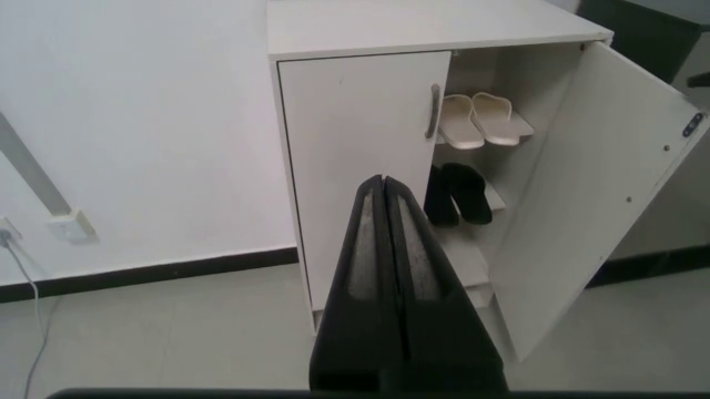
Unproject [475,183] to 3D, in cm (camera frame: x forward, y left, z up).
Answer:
(88.9, -29.7, 5.6)

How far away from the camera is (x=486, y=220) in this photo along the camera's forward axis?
0.824 meters

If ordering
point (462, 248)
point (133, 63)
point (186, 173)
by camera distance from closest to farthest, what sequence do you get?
1. point (133, 63)
2. point (186, 173)
3. point (462, 248)

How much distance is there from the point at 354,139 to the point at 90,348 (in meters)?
0.946

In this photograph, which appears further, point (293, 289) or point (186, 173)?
point (293, 289)

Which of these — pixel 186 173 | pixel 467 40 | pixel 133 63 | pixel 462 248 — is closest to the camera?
pixel 467 40

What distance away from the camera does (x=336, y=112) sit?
53.3 centimetres

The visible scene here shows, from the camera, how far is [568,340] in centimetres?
101.2

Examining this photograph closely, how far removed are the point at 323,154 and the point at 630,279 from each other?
1137 mm

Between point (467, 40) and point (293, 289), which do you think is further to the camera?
point (293, 289)

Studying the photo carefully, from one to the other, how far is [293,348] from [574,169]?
0.788 m

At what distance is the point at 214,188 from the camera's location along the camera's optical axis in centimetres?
93.4

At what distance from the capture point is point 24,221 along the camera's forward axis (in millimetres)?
900

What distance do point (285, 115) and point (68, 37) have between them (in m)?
0.483

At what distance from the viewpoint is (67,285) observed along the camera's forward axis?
1.056m

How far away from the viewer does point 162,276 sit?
1097mm

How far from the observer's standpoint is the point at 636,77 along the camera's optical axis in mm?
502

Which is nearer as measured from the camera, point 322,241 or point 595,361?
point 322,241

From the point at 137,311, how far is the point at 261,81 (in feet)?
2.504

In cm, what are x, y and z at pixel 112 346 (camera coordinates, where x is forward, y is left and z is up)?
(97.6, 64.9, -37.7)

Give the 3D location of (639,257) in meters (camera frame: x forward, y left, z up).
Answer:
(1.074, -0.849, -0.152)

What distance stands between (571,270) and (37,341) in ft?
4.352

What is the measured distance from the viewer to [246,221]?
102.9cm
